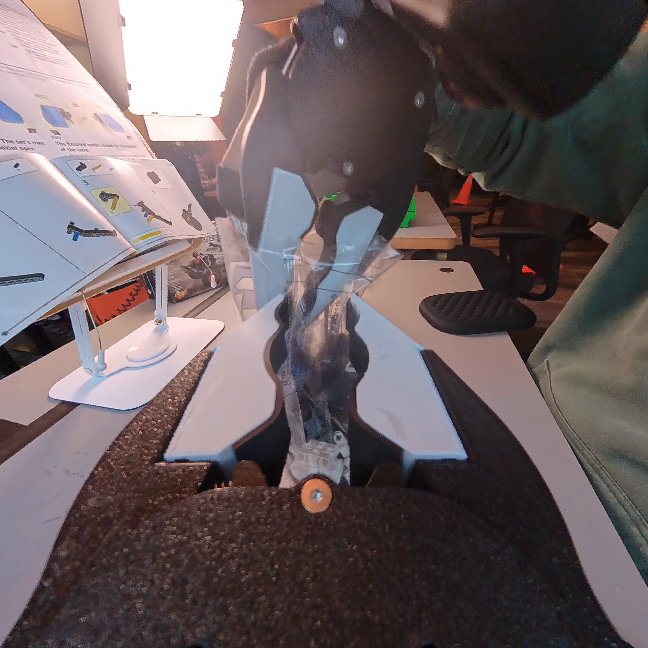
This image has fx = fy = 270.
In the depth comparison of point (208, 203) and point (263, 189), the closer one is point (263, 189).
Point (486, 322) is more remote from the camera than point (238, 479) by 39.2 cm.
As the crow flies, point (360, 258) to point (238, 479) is 12.9 cm.
